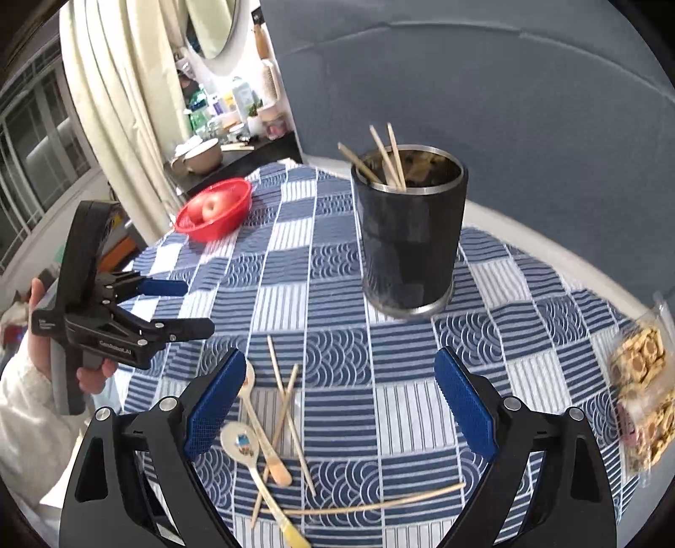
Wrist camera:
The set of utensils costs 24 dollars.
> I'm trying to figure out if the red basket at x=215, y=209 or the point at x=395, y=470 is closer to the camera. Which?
point at x=395, y=470
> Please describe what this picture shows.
The picture shows a table covered with a blue and white patterned cloth, on which there are spoons, chopsticks, a dark container and a red bowl of fruit, with a gripper in the foreground and a person's hand holding another black device at the left.
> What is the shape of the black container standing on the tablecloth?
Cylindrical
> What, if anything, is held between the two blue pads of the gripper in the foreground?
Nothing
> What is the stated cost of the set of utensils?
24 dollars
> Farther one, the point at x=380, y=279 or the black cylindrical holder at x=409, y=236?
point at x=380, y=279
